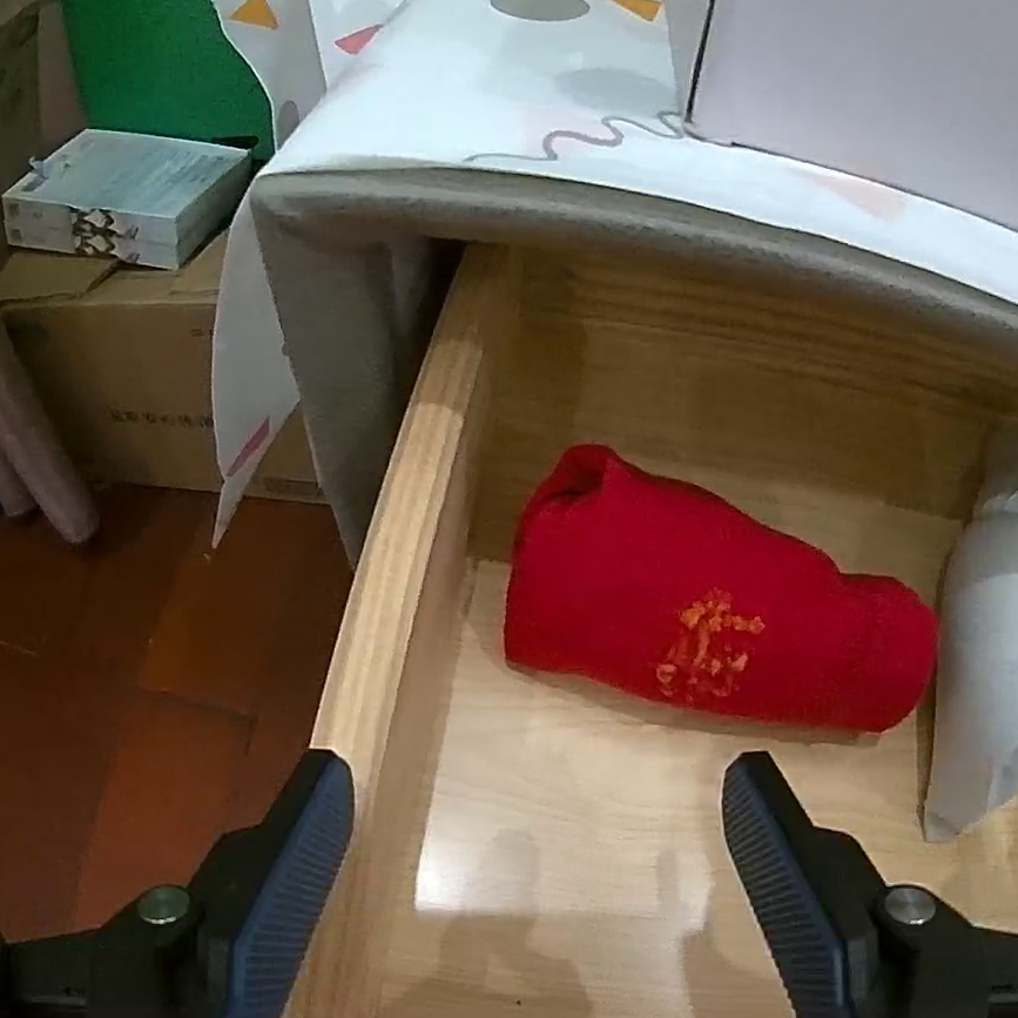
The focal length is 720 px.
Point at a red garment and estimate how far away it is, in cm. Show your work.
Location: (641, 585)
Endpoints: (696, 709), (747, 516)
Size in the image = sqrt((747 - 696)**2 + (709 - 516)**2) = 200 px
Physical size ~ 5.4 cm
Distance = focal length * physical size / size in the image = 720 * 5.4 / 200 = 19.4 cm
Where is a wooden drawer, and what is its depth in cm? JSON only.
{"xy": [537, 1004], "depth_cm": 17.2}
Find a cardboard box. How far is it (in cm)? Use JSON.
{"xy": [113, 346], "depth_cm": 43.9}
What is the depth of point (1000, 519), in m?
0.215
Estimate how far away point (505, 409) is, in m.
0.264
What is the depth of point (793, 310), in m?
0.266
